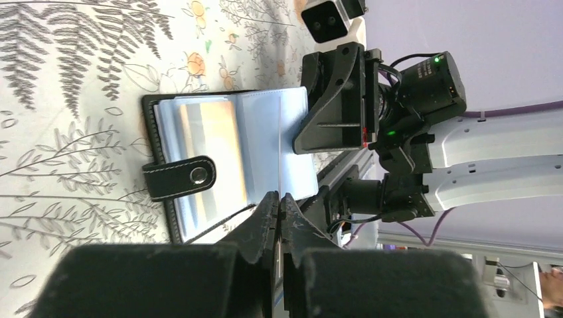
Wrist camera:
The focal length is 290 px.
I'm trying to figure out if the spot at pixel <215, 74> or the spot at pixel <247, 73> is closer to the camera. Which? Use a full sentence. Of the spot at pixel <215, 74> and the spot at pixel <247, 73>, the camera is closer to the spot at pixel <215, 74>.
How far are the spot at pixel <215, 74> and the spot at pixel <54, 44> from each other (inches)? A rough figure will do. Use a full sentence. The spot at pixel <215, 74> and the spot at pixel <54, 44> are 4 inches apart.
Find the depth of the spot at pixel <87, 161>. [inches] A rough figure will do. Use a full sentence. The spot at pixel <87, 161> is at a depth of 6 inches.
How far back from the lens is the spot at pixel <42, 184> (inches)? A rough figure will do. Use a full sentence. Seen from the camera, the spot at pixel <42, 184> lies at a depth of 5 inches.
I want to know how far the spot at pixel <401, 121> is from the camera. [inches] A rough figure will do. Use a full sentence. In this image, the depth of the spot at pixel <401, 121> is roughly 14 inches.
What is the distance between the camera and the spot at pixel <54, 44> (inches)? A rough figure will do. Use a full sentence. Looking through the camera, the spot at pixel <54, 44> is about 5 inches away.
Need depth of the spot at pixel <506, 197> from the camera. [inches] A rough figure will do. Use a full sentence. The estimated depth of the spot at pixel <506, 197> from the camera is 15 inches.
